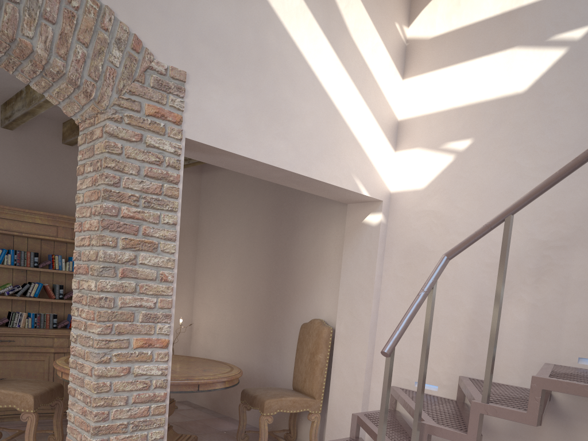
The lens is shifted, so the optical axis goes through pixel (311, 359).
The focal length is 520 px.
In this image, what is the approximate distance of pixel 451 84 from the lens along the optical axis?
3.83 m

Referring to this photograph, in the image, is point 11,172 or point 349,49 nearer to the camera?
point 349,49

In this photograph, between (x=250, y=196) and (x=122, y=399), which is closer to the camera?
(x=122, y=399)

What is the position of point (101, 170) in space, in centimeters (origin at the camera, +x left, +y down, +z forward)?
(109, -98, 269)

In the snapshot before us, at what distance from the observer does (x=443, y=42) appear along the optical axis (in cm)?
387

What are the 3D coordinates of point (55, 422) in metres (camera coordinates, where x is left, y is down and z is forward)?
(2.09, 0.52, 4.26)

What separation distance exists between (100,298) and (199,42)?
60.9 inches

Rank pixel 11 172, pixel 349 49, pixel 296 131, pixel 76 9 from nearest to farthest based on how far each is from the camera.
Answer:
pixel 76 9
pixel 296 131
pixel 349 49
pixel 11 172

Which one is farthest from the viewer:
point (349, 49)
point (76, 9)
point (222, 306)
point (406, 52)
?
point (222, 306)

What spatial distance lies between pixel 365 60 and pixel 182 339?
3.78 m

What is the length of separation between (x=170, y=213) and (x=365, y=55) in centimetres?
204

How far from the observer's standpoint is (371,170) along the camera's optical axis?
4034 mm

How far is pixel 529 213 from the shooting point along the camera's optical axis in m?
3.42

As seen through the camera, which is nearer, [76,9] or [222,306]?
[76,9]

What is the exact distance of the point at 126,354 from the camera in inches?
113

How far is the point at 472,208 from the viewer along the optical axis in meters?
3.72

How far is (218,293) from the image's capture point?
237 inches

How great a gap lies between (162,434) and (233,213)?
3401mm

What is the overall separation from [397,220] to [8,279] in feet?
12.1

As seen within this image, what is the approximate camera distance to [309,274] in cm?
493

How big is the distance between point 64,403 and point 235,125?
262cm

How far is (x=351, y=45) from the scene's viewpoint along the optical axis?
3.71 metres

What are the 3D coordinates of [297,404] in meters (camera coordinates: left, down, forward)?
(0.12, 0.39, 4.49)
